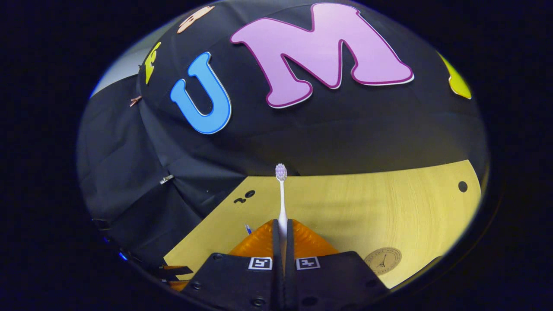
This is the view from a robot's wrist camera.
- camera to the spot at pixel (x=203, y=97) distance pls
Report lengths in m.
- Close to 0.383 meters.
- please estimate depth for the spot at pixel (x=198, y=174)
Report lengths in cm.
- About 75.0 centimeters from the camera.
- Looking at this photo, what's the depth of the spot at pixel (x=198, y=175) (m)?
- That's 0.753 meters.
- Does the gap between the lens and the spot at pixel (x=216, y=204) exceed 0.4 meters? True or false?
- True
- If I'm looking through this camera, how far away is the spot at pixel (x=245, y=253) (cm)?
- Estimated at 7.3 centimeters.
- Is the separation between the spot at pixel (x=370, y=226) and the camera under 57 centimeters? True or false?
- True
